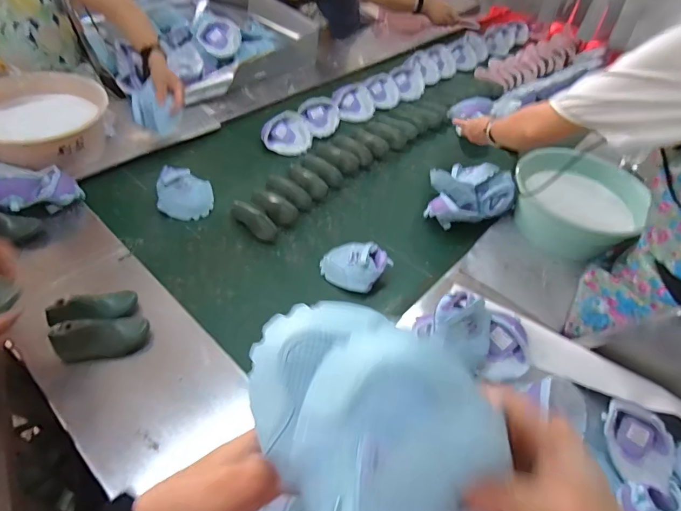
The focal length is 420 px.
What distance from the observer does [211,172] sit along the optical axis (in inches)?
44.81

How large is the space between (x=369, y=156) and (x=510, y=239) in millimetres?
435

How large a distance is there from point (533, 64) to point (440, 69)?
39.2cm

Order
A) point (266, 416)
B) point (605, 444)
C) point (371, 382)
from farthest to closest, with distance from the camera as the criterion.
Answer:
1. point (605, 444)
2. point (266, 416)
3. point (371, 382)

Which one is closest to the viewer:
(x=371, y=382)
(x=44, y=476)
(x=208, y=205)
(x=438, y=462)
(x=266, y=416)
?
(x=438, y=462)

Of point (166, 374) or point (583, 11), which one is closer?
point (166, 374)

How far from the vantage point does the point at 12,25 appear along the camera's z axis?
0.98m

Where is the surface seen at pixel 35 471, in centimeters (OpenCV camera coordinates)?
(-57.3, 40.5, 78.6)

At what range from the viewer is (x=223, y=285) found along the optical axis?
86.7 centimetres

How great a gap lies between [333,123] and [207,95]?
374 millimetres

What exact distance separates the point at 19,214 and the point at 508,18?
2.19 m

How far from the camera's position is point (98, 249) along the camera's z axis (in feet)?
2.84

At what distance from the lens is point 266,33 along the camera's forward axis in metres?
1.43

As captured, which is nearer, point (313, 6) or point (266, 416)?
point (266, 416)

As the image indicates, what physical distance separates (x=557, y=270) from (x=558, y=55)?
128.8 centimetres

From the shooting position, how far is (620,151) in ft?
4.19

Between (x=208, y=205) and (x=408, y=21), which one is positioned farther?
(x=408, y=21)

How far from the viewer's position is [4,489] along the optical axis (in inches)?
20.62

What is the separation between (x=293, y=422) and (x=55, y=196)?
868mm

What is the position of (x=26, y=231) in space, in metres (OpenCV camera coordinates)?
(-0.630, -0.048, 0.839)

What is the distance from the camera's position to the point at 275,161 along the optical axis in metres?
1.19

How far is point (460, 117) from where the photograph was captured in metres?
1.17

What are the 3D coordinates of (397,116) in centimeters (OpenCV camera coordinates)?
(18.3, -45.0, 135.7)
